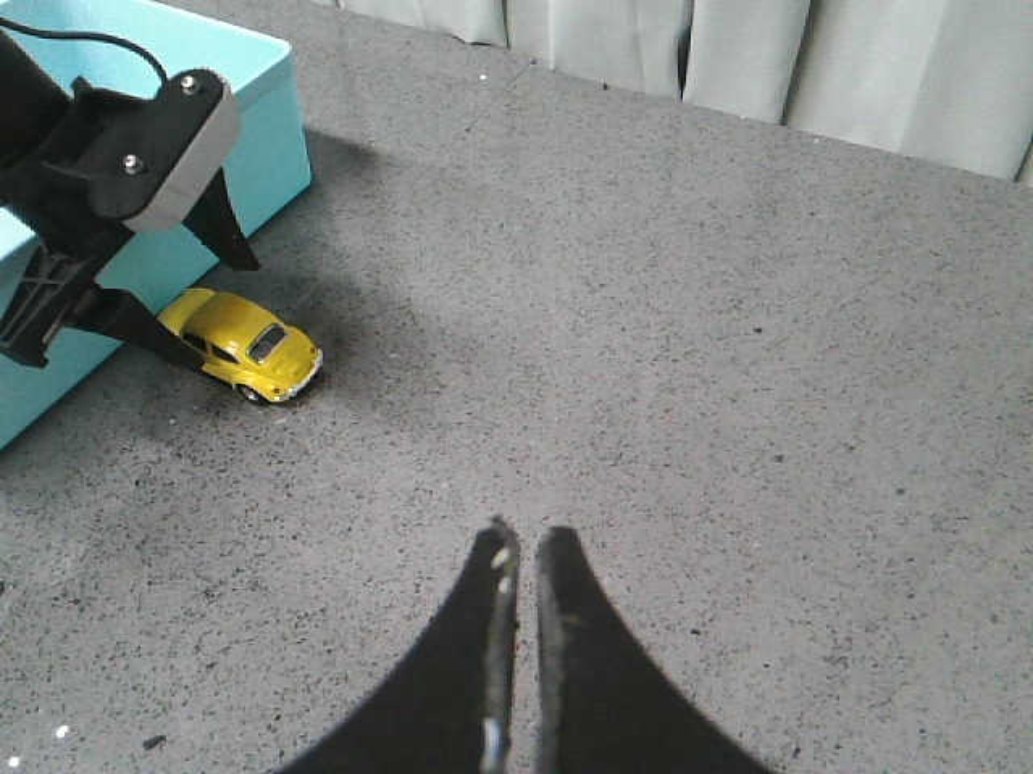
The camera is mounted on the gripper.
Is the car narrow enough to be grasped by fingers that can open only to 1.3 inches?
no
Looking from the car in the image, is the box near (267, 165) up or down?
up
